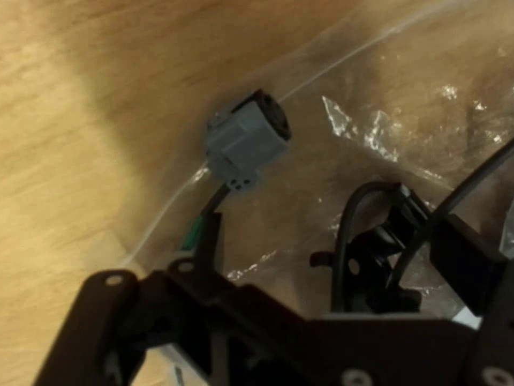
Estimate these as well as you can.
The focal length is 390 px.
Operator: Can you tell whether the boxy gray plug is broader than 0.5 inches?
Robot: yes
